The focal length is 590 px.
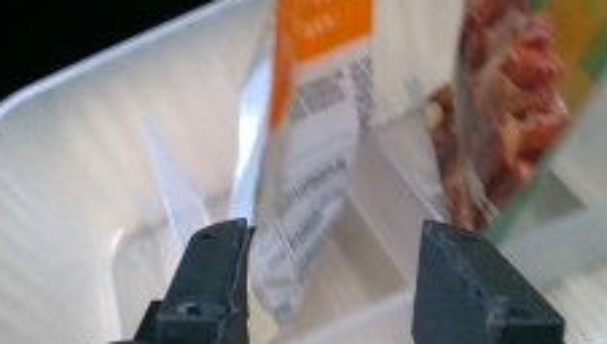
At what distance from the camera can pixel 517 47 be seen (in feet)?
0.628

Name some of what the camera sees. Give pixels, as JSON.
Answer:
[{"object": "clear plastic bin", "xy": [44, 154]}]

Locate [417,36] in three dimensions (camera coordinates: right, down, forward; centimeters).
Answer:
(5.6, -6.6, 29.7)

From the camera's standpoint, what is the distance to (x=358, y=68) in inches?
8.28

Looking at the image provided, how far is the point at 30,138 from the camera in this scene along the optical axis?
0.251 metres

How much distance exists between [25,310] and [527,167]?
180 millimetres

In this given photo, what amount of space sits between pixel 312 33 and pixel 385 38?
0.357ft

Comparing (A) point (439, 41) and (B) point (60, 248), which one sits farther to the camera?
(A) point (439, 41)

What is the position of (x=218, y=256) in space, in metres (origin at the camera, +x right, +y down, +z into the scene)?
(-0.013, 0.013, 0.086)

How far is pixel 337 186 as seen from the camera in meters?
0.216

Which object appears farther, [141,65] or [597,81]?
[141,65]

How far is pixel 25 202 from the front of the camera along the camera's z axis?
9.60 inches

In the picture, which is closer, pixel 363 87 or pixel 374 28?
pixel 363 87

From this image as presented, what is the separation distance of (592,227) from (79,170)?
217 mm

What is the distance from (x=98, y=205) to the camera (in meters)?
0.286

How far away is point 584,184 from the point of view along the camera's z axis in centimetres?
25.1

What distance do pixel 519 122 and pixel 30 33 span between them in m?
0.830

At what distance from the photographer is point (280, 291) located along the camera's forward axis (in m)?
0.193
